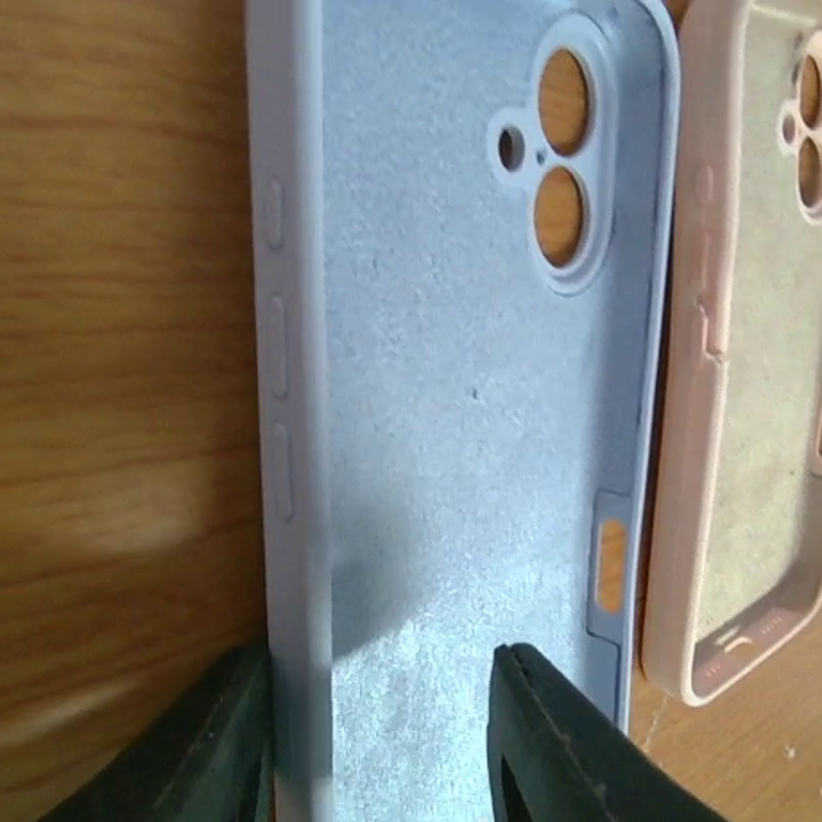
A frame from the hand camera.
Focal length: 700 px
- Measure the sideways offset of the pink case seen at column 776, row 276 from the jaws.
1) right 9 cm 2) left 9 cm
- 1
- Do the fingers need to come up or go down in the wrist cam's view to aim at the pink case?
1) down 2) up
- 2
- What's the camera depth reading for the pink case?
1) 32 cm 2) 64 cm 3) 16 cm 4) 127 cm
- 3
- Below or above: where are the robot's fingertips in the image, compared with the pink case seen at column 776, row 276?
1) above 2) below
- 2
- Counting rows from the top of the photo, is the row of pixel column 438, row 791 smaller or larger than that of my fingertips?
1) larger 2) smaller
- 1
